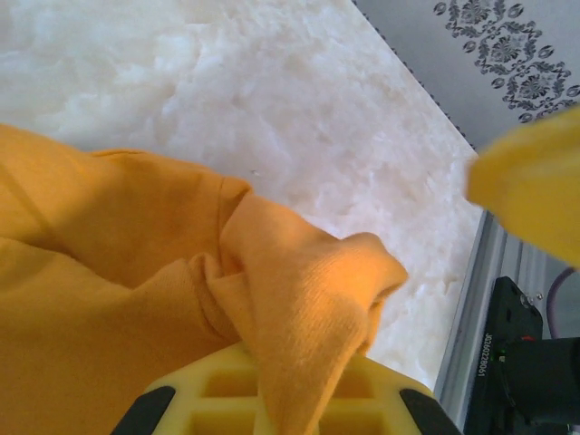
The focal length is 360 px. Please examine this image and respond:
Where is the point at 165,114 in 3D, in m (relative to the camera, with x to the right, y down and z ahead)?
(-0.075, -0.067, 0.225)

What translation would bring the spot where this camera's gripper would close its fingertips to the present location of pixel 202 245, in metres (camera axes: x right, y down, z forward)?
(-0.036, -0.024, 0.060)

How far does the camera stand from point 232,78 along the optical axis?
26.7 centimetres

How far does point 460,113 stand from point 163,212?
1.556ft

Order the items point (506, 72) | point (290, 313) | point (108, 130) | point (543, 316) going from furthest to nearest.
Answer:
point (506, 72)
point (543, 316)
point (108, 130)
point (290, 313)

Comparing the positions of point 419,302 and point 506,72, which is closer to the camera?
point 419,302

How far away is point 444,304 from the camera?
0.31 m

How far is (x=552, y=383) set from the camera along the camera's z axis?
261 mm

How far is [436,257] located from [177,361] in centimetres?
27.4

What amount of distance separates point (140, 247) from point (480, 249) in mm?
348

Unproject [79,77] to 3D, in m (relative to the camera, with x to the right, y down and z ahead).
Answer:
(-0.118, -0.082, 0.203)

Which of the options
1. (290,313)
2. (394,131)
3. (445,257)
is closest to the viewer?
(290,313)

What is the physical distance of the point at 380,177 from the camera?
1.056 feet

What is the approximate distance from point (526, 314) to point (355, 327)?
378 millimetres

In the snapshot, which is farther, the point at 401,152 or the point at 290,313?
the point at 401,152

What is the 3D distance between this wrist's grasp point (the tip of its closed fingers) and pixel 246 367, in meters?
0.02

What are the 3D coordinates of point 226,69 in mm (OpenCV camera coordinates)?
(-43, -114, 267)

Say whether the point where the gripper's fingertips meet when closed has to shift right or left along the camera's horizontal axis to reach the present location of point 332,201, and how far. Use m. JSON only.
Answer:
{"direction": "right", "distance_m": 0.037}

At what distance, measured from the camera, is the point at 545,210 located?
3.34 inches

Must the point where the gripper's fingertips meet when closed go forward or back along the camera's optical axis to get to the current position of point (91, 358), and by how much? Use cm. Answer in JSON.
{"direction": "forward", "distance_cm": 2.4}

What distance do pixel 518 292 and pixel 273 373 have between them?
385 millimetres

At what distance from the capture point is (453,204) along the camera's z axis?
373 mm

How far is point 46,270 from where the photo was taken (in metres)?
0.12

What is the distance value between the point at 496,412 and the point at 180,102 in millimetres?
332

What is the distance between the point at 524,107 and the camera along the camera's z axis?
447mm

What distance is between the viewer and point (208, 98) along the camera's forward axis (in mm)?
248

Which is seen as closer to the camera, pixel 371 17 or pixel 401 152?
pixel 401 152
